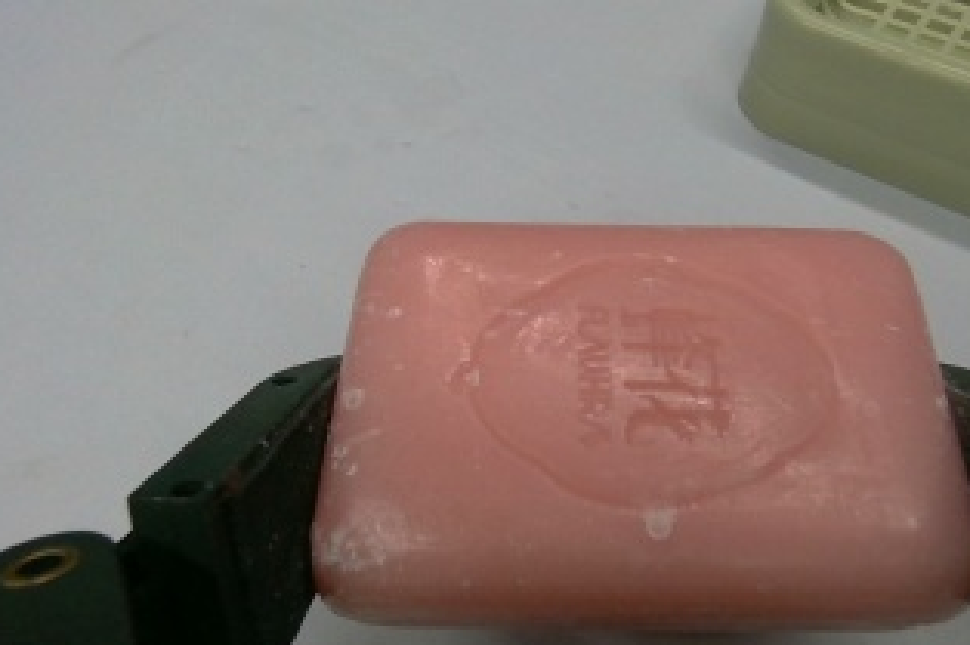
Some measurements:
If the camera stays put, does the pink soap bar at 641,449 need to go right or left to end up horizontally centred?
[A] right
[B] left
[B] left
Can you tell me if the pink soap bar at 641,449 is narrow enough for a gripper that opens to 8 centimetres?
[A] Yes
[B] No
[A] Yes
